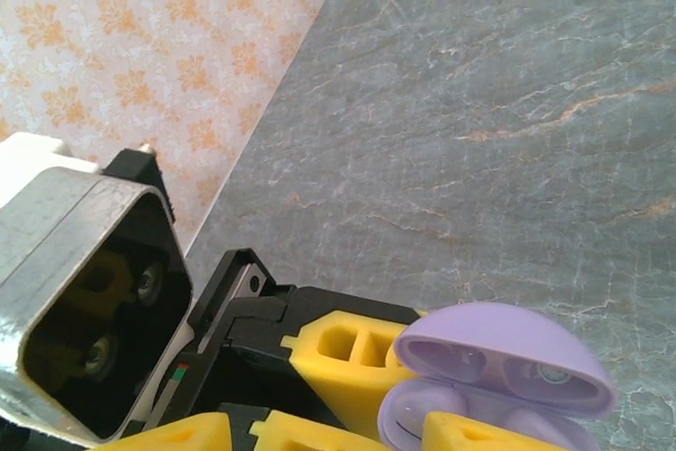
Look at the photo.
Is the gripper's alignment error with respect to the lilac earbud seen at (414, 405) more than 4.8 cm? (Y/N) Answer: N
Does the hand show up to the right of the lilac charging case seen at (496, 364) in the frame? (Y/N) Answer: N
